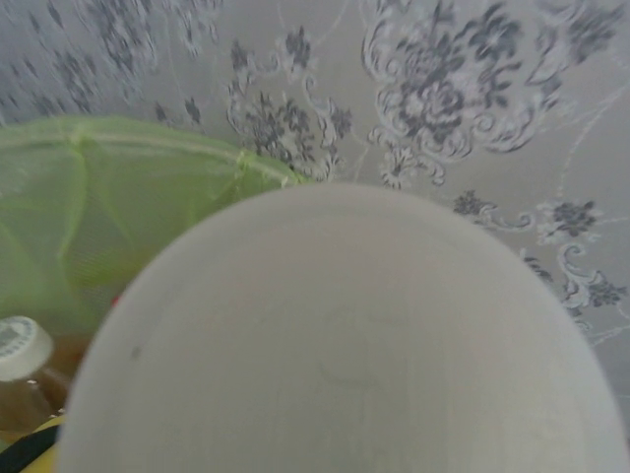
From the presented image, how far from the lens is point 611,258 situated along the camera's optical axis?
12.6cm

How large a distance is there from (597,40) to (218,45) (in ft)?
0.466

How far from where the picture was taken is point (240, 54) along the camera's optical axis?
167mm

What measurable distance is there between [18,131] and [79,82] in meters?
0.129

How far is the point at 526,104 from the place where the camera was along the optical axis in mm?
114

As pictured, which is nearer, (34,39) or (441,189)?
(441,189)

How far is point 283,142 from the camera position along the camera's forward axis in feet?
0.604

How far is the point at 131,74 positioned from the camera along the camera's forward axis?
22.3 cm

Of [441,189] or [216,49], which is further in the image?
[216,49]

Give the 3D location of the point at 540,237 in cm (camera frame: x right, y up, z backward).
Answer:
(8.0, 0.0, -13.6)

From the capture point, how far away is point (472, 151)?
0.433ft

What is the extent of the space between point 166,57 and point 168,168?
0.061 meters

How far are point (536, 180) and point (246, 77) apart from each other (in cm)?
12.6

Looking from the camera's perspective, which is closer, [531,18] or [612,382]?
[531,18]

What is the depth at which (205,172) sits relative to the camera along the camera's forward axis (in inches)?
7.35

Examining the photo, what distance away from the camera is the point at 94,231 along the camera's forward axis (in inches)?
7.99

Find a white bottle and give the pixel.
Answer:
(345, 345)

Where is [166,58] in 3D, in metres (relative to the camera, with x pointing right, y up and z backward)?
(-0.077, 0.092, -0.197)
